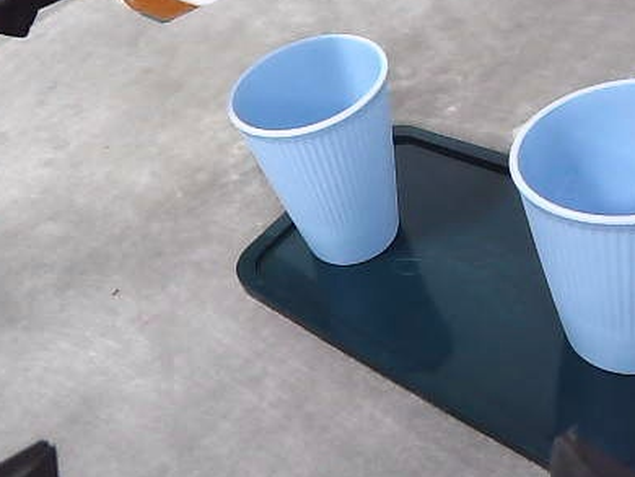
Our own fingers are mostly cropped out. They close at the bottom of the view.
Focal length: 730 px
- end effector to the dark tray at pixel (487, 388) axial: 202 mm
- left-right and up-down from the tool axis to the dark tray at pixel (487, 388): 86 mm right, then 99 mm down
